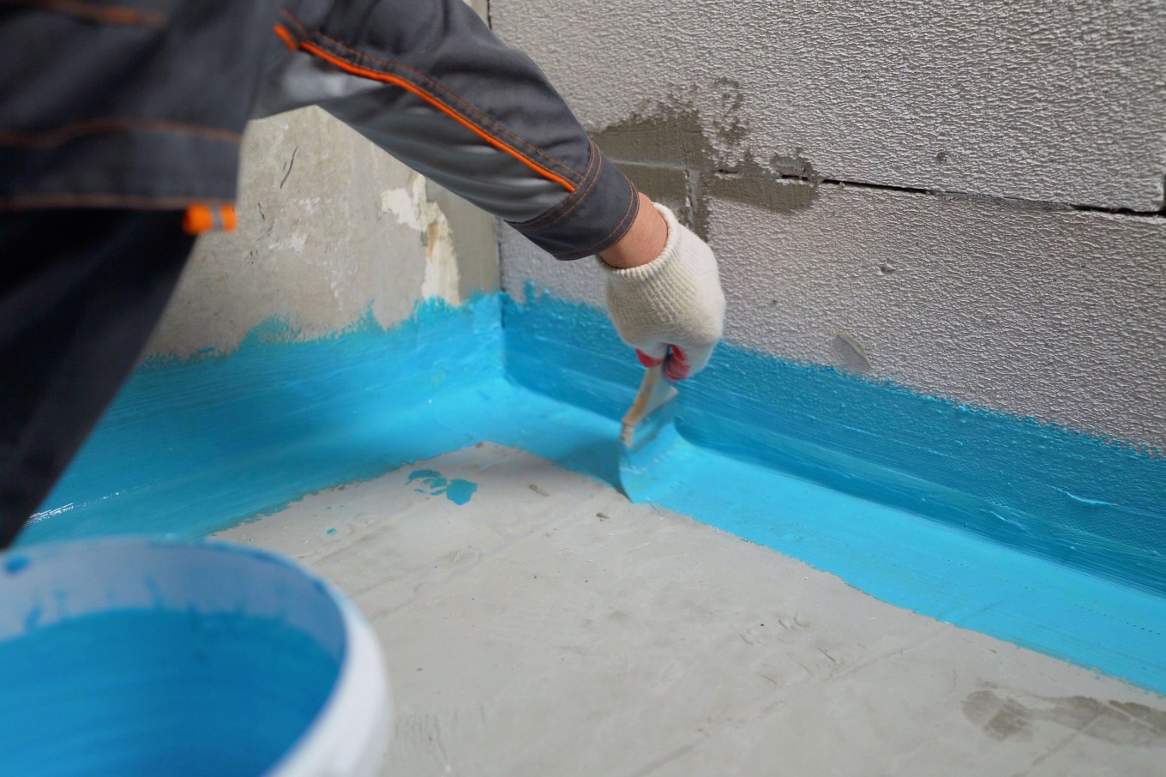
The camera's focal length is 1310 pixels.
required jaw opening for the white knitted glove near <670, 303>: 10.4 centimetres.
